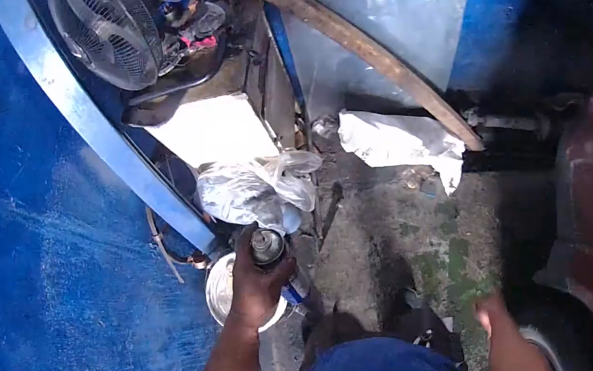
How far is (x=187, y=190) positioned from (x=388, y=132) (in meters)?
0.888

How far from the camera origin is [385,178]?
1.445m

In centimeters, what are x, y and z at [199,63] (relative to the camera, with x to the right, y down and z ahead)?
(-28.3, -34.3, 76.2)

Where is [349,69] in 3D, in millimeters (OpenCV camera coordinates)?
(251, -580, 1391)

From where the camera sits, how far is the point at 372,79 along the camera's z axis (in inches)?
54.49

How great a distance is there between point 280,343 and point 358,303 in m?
0.404

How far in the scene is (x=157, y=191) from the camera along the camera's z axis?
0.921m

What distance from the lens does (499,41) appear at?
3.381ft

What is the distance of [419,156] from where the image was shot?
51.06 inches

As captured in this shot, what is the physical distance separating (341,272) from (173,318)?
2.542 ft

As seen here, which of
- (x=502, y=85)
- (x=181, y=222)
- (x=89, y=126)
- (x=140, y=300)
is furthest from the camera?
(x=502, y=85)

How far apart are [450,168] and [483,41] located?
662 millimetres

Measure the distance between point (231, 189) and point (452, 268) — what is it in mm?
1044

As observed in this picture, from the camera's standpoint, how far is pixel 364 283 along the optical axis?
1289 mm

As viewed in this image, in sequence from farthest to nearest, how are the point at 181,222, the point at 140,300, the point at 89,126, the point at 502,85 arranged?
the point at 502,85
the point at 181,222
the point at 140,300
the point at 89,126

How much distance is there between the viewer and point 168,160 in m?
1.111

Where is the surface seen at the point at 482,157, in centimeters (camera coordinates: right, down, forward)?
(99.6, -16.5, 138.0)

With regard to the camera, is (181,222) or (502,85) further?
(502,85)

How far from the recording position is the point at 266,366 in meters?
1.208

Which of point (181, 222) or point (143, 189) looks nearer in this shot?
point (143, 189)

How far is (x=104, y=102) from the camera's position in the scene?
671 millimetres

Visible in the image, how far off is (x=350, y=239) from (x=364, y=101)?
2.305 feet

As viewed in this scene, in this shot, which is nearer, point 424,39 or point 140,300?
point 140,300
